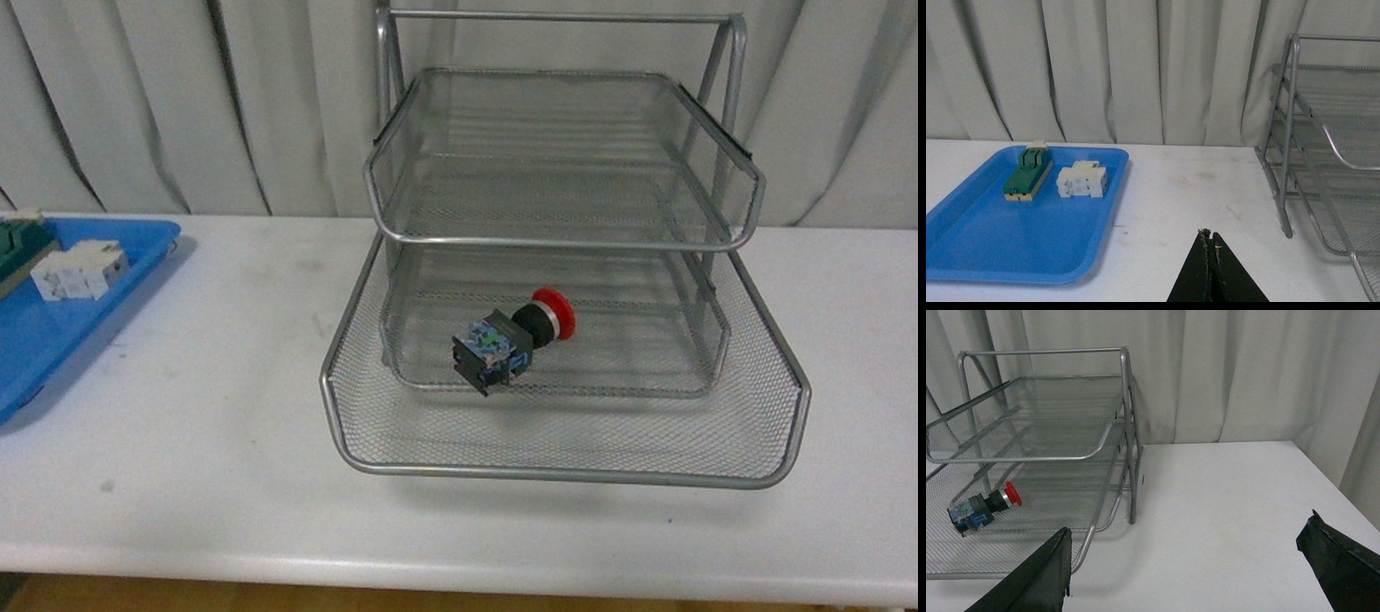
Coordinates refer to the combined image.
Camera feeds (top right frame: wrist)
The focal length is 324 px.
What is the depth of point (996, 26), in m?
0.591
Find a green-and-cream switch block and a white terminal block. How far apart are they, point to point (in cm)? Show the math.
Green-and-cream switch block: pixel (1028, 175), depth ≈ 55.9 cm
White terminal block: pixel (1082, 182), depth ≈ 54.2 cm
Difference in the image plane ≈ 10.0 cm
Depth difference = 55.9 - 54.2 = 1.7 cm
Distance = √(difference in the image plane² + depth difference²) = √(10.0² + 1.7²) = 10.1 cm
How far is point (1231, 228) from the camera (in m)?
0.497
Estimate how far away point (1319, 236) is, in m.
0.420
